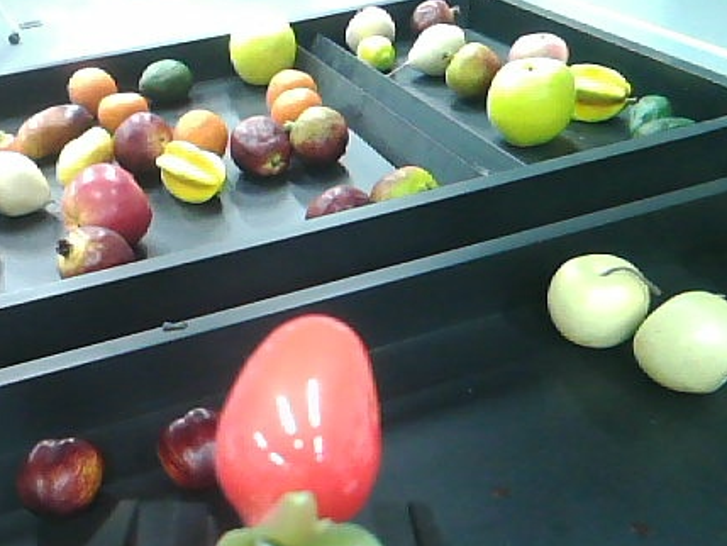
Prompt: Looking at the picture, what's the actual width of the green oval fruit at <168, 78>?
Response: 0.083m

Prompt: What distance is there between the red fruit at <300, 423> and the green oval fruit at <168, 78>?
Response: 1.279m

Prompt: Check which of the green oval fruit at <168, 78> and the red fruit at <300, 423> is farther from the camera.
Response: The green oval fruit

